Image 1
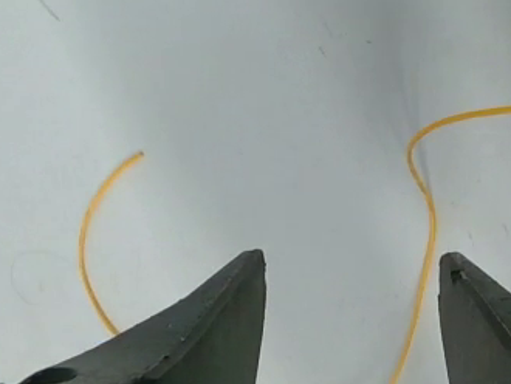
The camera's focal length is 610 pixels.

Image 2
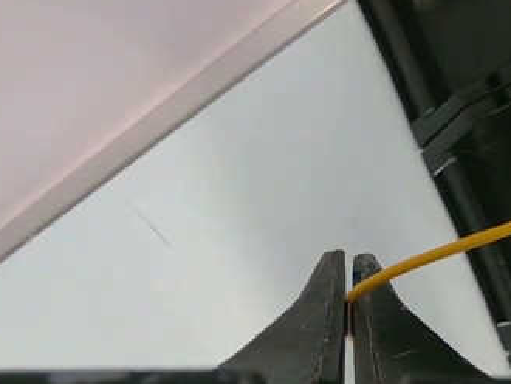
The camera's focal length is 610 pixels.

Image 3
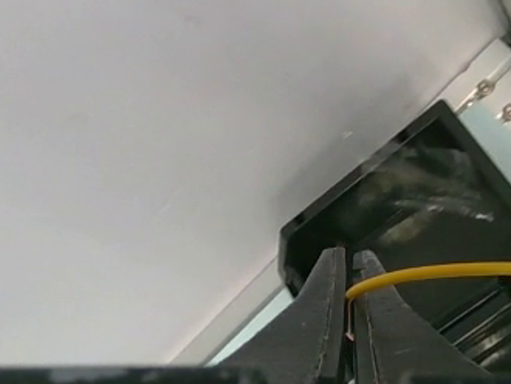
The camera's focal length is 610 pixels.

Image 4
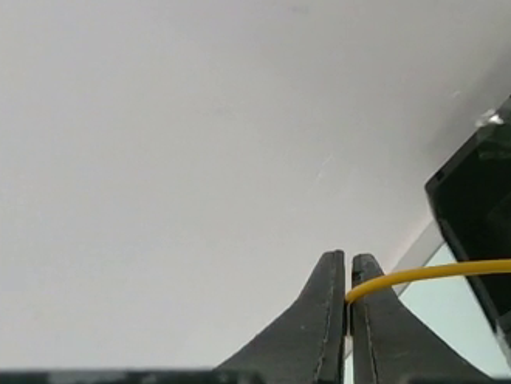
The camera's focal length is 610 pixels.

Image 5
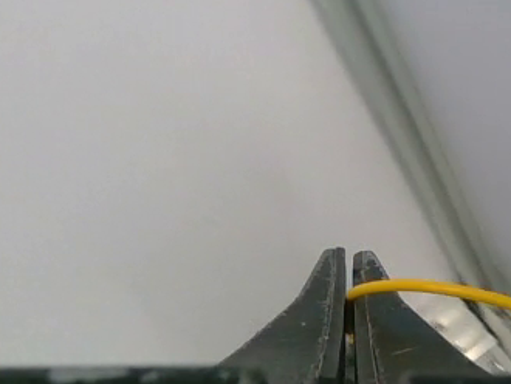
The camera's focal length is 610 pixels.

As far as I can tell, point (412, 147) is 43.2 cm from the camera.
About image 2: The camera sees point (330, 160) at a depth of 39.9 cm.
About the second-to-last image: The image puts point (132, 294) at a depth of 46.9 cm.
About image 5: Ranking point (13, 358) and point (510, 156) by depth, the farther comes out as point (13, 358).
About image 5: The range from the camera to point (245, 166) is 42.8 cm.
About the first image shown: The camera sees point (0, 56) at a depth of 31.3 cm.
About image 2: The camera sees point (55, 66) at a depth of 39.1 cm.
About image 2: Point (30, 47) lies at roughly 36.9 cm from the camera.
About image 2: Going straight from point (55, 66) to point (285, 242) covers 18.1 cm.
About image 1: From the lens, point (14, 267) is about 33.7 cm away.
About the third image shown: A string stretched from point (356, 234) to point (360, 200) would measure 4.1 cm.
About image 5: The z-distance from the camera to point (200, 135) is 40.6 cm.
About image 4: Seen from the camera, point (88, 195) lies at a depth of 39.2 cm.
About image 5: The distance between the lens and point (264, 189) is 44.2 cm.
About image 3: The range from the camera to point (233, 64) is 35.0 cm.
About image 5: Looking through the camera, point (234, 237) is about 45.6 cm away.
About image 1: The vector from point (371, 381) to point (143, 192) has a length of 13.7 cm.
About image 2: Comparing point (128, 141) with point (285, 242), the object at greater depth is point (128, 141).
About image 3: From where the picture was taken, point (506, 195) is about 33.2 cm away.
